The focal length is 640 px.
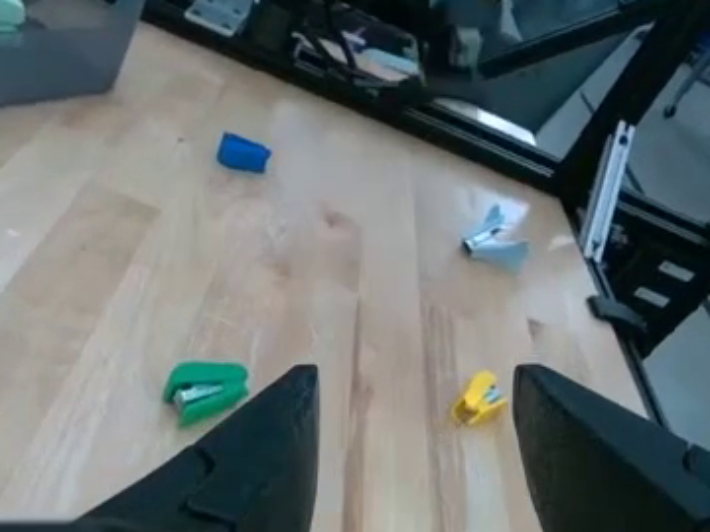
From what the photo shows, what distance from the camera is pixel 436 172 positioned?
0.630 m

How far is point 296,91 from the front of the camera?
64.1 centimetres

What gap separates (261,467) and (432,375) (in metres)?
0.339

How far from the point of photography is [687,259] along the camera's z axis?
74.4 cm

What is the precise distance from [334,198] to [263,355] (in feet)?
0.640

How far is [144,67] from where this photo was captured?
0.549 meters

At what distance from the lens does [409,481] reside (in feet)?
1.071

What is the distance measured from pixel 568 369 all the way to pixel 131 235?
316mm

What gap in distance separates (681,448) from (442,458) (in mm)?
288

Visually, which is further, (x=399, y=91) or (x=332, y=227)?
(x=399, y=91)

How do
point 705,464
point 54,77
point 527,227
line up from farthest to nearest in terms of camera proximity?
point 527,227 > point 54,77 > point 705,464

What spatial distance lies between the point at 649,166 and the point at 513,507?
3.856 metres

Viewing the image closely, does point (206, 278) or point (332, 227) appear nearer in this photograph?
point (206, 278)

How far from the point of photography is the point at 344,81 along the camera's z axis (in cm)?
65.4

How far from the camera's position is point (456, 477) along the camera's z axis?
34.2 centimetres

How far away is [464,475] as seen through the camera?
13.62 inches

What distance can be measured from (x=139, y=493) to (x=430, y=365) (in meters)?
0.351

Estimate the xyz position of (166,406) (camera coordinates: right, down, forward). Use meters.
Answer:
(-0.089, 0.067, 0.302)

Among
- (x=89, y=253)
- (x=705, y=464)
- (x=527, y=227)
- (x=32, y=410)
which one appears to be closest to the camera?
(x=705, y=464)

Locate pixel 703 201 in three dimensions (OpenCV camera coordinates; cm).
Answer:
(199.7, -36.8, 364.9)

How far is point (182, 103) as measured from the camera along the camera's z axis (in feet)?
1.738

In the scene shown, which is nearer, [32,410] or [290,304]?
[32,410]

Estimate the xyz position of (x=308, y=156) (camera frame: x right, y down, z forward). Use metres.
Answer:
(-0.040, -0.094, 0.549)
